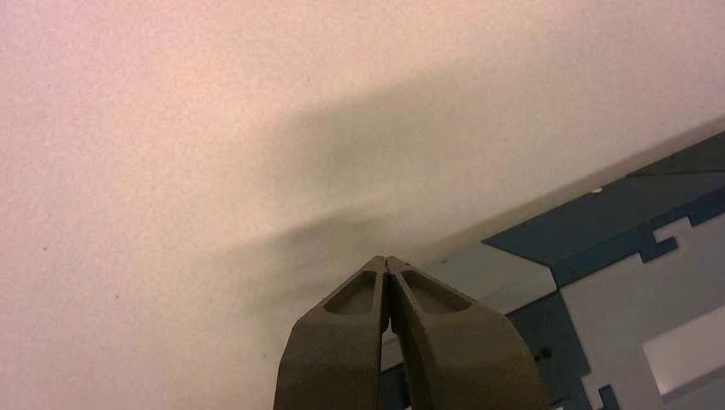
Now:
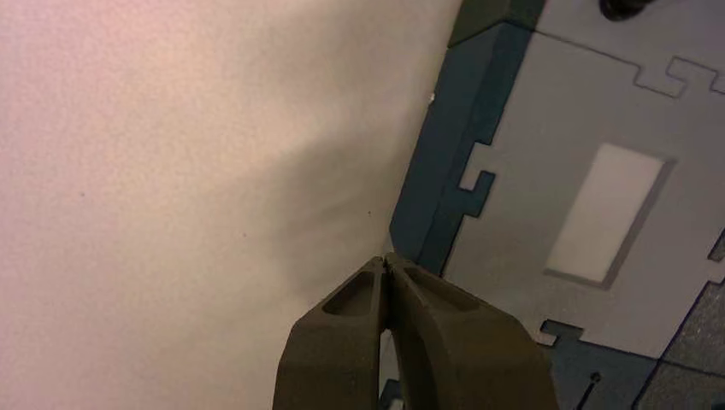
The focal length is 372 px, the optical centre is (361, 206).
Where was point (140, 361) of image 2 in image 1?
out of view
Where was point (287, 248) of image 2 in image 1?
hidden
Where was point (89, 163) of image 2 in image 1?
[170, 276]
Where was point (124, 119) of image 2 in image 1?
[214, 244]
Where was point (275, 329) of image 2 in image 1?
out of view
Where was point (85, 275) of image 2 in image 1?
[124, 382]
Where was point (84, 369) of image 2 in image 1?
out of view
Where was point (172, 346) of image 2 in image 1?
out of view
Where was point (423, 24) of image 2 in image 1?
[478, 212]
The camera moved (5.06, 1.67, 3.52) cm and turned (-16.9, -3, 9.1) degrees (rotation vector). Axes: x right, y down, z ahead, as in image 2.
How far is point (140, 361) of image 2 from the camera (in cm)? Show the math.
Match in image 1: out of view, so can't triangulate
Depth by eye ~ 25.1 cm
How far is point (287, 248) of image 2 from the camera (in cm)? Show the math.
Match in image 1: hidden, so can't triangulate
Depth by eye ~ 22.7 cm
